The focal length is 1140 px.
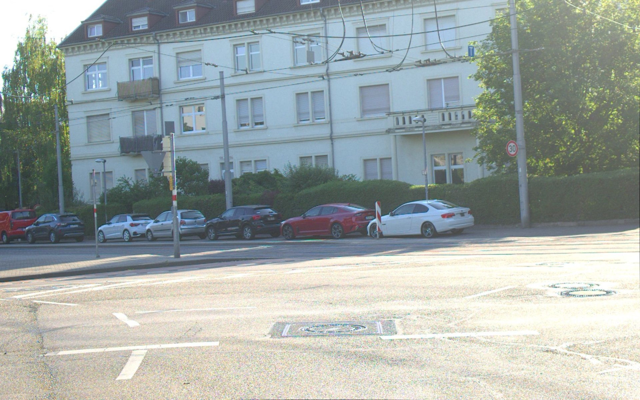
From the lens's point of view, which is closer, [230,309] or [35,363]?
[35,363]

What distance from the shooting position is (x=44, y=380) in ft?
31.3

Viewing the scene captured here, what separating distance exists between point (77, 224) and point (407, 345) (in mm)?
54569

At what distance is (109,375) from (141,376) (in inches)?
14.2

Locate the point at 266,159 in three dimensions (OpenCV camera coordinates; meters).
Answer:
(-3.28, -2.27, 72.35)

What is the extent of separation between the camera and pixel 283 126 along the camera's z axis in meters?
71.5

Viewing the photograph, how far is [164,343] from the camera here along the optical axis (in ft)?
36.9

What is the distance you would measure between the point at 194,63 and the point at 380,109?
46.1 ft

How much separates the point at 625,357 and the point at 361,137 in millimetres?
59186

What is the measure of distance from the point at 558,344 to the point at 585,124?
121 feet

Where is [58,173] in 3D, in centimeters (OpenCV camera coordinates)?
(-1674, -143, 7363)

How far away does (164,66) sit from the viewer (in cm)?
7596

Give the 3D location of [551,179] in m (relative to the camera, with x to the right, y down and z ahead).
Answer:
(8.70, -0.60, 42.52)

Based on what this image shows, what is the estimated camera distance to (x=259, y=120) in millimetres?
72484

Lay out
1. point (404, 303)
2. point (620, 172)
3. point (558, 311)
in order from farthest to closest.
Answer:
point (620, 172) > point (404, 303) > point (558, 311)

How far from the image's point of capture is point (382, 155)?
68.1 m

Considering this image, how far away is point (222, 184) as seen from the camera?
223ft

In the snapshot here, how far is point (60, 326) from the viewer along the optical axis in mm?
13122

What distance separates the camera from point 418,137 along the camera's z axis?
66.9 meters

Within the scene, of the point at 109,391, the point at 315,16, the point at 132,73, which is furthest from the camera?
the point at 132,73

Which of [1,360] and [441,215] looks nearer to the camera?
[1,360]

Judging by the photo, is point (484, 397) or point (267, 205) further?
point (267, 205)

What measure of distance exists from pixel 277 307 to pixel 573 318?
3776 millimetres
